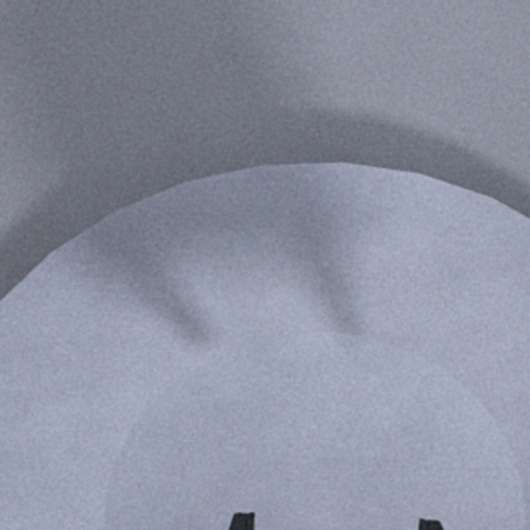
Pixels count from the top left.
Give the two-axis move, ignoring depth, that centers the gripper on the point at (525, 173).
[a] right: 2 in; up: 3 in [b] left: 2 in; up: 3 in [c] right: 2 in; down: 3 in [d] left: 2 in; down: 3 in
a
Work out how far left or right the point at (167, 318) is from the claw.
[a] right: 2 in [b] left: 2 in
b
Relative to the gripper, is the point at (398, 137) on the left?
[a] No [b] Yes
a
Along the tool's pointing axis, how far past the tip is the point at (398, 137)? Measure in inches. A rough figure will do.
2 in
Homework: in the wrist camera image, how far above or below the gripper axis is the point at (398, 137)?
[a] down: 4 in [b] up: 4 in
b
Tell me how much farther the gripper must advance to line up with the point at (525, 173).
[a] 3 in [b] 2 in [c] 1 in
b
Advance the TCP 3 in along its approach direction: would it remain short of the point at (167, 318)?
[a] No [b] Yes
a
